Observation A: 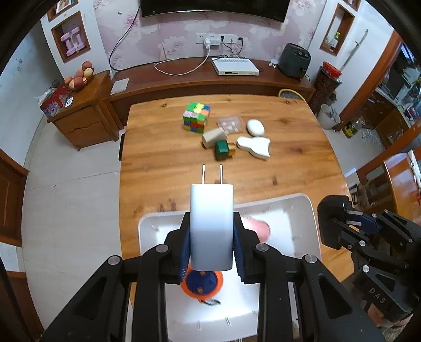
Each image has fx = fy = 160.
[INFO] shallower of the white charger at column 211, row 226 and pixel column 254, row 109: The white charger at column 211, row 226
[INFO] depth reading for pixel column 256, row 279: 0.063 m
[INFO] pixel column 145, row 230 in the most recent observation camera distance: 0.246 m
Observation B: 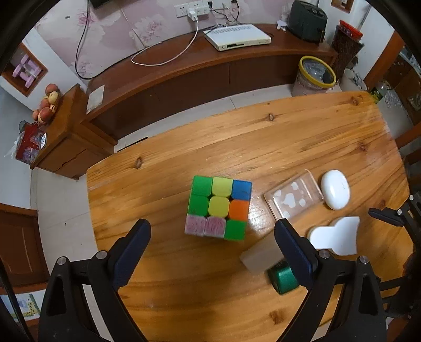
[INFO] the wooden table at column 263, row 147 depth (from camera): 0.204 m
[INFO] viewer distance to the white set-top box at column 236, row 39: 0.607 m
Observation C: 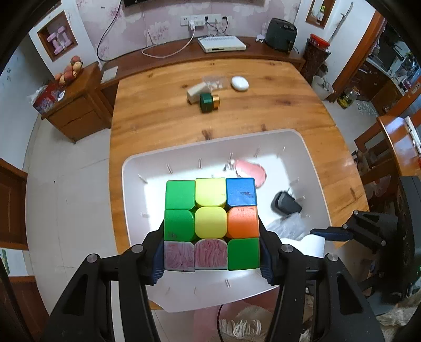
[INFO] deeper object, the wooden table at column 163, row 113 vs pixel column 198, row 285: The wooden table at column 163, row 113
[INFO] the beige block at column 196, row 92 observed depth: 0.341 m
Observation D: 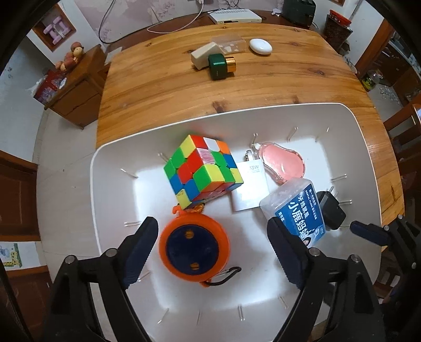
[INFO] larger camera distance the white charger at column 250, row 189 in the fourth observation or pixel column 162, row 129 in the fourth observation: The white charger at column 250, row 189 in the fourth observation
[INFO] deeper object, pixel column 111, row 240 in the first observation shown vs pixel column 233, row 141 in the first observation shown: Pixel column 111, row 240 in the first observation shown
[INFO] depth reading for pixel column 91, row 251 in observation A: 0.795 m
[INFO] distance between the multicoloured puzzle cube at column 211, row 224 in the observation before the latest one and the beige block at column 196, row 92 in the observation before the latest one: 0.341 m
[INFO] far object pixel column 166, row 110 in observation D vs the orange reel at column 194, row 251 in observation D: Pixel column 166, row 110 in observation D
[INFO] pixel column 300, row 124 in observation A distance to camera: 0.463 m
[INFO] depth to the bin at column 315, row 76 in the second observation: 0.691 m
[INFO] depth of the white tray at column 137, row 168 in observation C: 0.253 m
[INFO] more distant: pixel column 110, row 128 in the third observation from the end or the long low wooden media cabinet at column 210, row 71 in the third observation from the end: Pixel column 110, row 128 in the third observation from the end
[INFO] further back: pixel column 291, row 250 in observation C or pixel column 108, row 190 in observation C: Pixel column 108, row 190 in observation C
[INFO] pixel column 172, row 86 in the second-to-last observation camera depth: 0.395 m
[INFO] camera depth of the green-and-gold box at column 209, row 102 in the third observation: 0.334 m
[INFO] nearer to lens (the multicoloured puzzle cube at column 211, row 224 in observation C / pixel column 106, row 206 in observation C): The multicoloured puzzle cube at column 211, row 224 in observation C
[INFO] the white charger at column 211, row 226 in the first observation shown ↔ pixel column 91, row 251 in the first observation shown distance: 1.187 m
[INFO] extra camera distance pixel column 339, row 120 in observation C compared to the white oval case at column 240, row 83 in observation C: 0.862 m
